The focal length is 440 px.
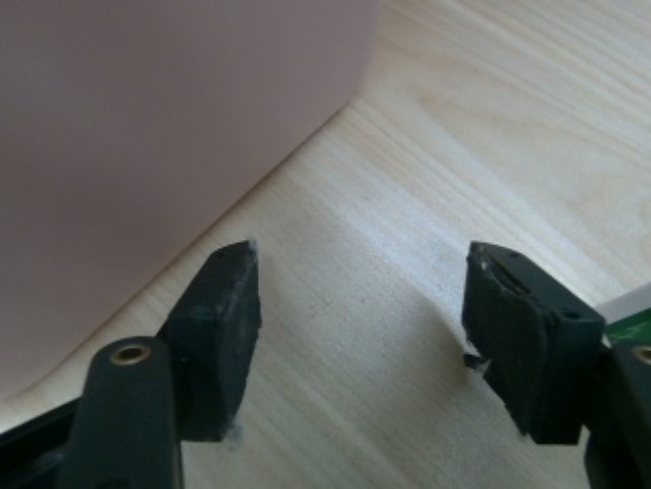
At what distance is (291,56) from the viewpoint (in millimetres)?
97

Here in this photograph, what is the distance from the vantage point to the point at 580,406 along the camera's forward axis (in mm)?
70

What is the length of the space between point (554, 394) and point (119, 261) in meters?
0.086

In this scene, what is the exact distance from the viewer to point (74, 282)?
0.281 ft

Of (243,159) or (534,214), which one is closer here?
(243,159)

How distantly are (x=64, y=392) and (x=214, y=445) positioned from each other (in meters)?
0.037

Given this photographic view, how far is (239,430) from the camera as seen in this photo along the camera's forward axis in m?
0.099

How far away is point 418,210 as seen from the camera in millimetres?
127

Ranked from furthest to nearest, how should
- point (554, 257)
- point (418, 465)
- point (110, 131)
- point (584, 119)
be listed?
point (584, 119), point (554, 257), point (418, 465), point (110, 131)

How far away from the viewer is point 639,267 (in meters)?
0.124

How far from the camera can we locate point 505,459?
0.329 feet

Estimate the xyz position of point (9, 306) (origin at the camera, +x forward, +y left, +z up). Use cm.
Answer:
(7.6, 5.5, -1.1)

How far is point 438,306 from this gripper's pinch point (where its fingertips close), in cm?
2.3

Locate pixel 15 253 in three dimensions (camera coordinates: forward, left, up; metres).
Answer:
(0.070, 0.050, -0.001)

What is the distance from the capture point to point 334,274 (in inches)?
4.59

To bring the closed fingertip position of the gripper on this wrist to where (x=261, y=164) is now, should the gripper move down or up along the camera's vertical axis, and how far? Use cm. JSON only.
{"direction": "up", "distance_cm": 2.8}

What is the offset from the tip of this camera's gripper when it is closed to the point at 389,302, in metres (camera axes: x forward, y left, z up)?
(0.002, -0.008, -0.009)

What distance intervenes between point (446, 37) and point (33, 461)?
0.165 meters

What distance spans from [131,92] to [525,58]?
140 mm

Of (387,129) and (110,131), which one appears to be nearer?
(110,131)

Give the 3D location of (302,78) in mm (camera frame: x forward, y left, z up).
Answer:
(106, 6, 40)

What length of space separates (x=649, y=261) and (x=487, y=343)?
7.4 cm

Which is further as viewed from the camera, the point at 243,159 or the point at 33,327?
the point at 243,159

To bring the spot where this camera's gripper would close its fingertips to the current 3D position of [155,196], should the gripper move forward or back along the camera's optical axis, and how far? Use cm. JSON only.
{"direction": "back", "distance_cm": 2.3}

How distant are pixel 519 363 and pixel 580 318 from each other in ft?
0.044

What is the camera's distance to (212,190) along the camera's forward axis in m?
0.105

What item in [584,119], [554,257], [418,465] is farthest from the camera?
[584,119]
